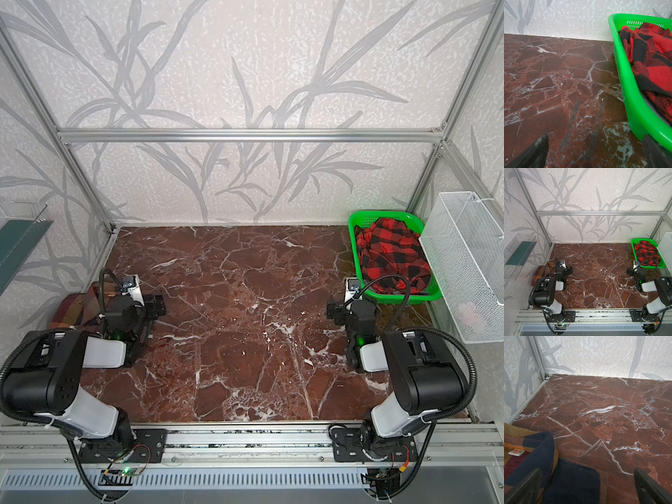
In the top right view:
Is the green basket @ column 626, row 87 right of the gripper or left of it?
right
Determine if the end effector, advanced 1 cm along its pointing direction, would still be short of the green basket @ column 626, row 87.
yes
